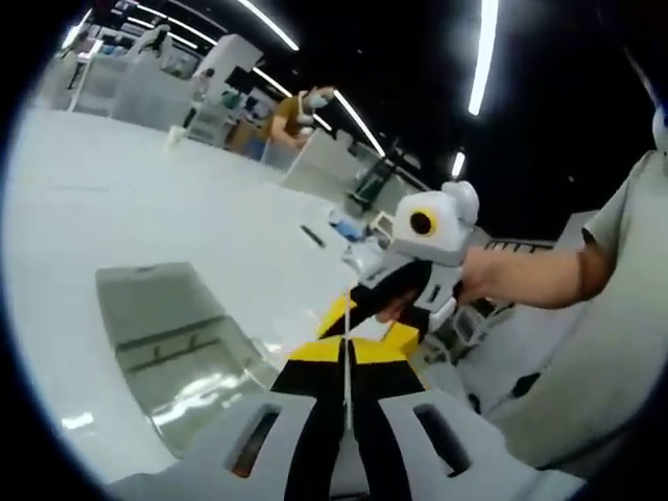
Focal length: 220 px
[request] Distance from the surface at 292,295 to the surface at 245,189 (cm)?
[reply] 51.8
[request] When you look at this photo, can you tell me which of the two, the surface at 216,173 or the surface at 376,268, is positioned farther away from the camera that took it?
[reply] surface at 216,173
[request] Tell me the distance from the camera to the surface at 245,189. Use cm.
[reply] 76.3
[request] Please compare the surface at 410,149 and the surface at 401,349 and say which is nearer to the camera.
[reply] surface at 401,349
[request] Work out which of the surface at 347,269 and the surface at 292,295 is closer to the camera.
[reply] surface at 292,295
